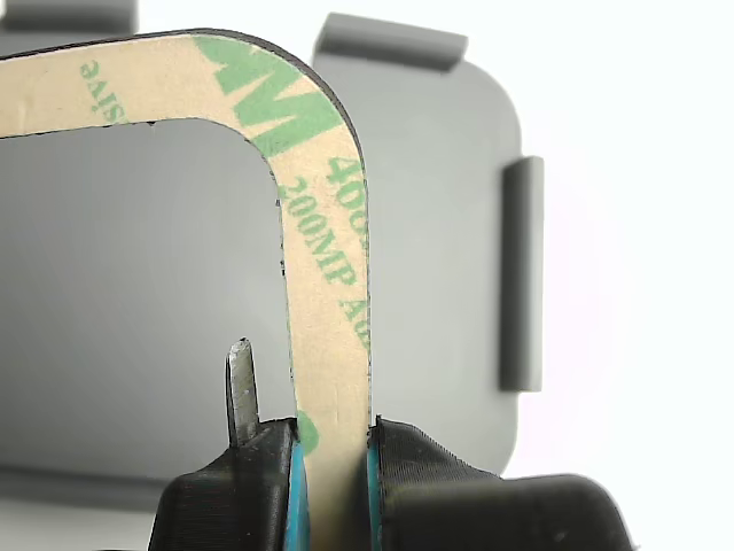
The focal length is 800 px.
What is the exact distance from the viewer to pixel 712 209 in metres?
0.39

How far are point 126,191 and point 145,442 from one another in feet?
0.31

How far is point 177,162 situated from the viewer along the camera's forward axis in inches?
11.25

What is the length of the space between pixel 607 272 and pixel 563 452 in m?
0.09

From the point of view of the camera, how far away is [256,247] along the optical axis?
0.950ft

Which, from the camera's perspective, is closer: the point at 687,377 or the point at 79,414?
the point at 79,414

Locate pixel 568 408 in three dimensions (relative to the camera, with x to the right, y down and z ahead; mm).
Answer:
(87, 53, 354)

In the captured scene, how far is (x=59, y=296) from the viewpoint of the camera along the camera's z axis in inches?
10.75

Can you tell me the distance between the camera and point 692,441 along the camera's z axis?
1.212ft

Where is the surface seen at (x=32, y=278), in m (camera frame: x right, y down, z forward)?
(-0.131, -0.006, 0.271)

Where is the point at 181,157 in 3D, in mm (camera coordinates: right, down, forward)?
(-75, -51, 286)

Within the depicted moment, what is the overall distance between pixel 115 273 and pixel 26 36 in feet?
0.36

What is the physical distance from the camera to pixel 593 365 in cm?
36.0

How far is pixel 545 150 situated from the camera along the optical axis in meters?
0.37

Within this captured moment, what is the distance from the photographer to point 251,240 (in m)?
0.29

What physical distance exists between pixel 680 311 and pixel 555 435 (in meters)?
0.09

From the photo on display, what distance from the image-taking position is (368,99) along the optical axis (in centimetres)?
30.2

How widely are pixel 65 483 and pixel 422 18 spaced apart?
261mm

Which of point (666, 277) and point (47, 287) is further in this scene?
point (666, 277)

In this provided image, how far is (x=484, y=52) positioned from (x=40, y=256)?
0.737ft
